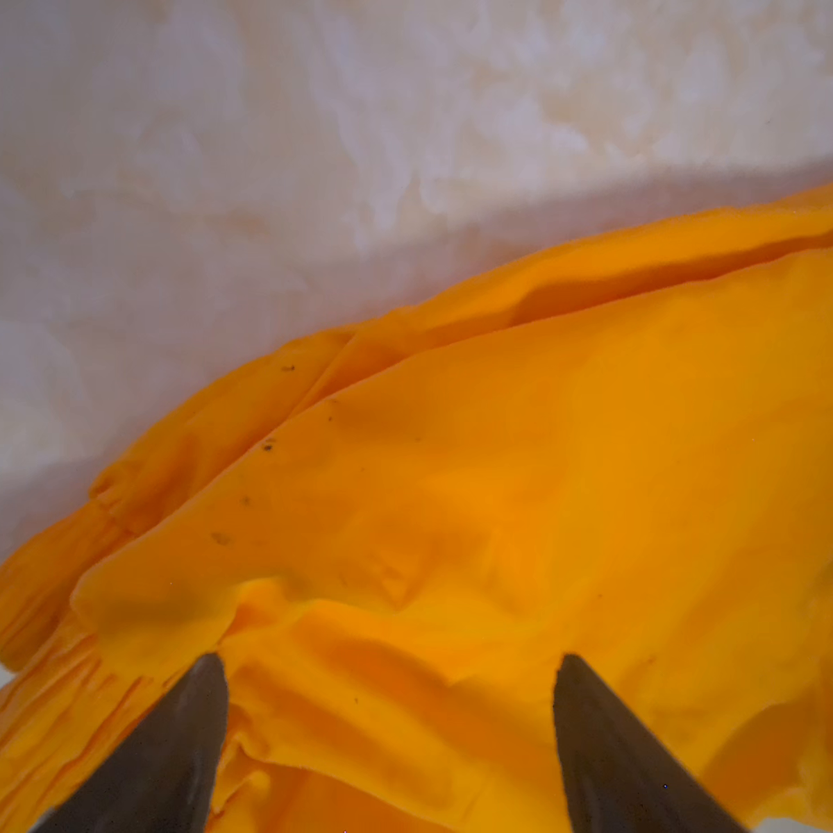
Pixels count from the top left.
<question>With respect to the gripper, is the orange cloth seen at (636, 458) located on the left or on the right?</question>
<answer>right</answer>
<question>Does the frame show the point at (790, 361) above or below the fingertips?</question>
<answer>above</answer>
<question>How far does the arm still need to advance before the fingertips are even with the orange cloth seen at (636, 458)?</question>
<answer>~0.092 metres</answer>
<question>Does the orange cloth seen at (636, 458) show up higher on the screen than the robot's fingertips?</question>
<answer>yes</answer>
